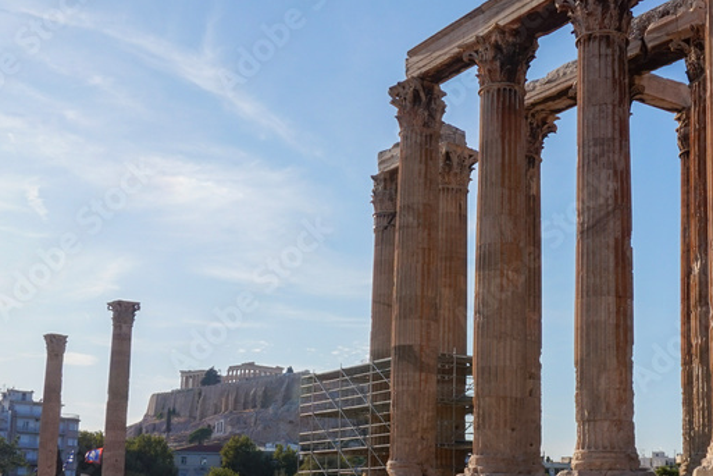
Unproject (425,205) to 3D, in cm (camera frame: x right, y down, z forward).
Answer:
(231, -107, 3332)

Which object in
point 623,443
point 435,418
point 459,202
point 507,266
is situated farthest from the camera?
point 459,202

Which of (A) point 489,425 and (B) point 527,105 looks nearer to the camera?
(A) point 489,425

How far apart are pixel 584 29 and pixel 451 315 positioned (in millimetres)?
14731

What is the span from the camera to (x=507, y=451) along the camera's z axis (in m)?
27.0

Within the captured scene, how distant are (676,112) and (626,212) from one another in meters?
10.9

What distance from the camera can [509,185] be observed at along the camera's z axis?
28.7m

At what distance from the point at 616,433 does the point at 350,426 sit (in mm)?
20217

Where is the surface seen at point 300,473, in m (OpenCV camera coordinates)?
(-2.54, 10.83, 45.70)

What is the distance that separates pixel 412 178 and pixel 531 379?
7917mm

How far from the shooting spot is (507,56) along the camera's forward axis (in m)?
30.0

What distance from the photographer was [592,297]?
24563mm

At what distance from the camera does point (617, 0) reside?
26.2 metres

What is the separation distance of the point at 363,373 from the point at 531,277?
971cm

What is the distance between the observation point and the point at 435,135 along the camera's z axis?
33.7m

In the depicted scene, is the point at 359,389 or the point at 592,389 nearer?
the point at 592,389

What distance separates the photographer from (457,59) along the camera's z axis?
106ft

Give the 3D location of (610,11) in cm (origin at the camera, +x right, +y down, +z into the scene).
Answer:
(654, -579, 2603)

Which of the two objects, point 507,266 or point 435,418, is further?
point 435,418

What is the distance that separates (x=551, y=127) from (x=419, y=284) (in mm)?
8120

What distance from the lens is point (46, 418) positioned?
7430 centimetres

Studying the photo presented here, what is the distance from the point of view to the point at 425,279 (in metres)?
33.2

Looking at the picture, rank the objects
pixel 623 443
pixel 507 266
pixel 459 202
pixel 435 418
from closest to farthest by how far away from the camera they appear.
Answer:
pixel 623 443 → pixel 507 266 → pixel 435 418 → pixel 459 202
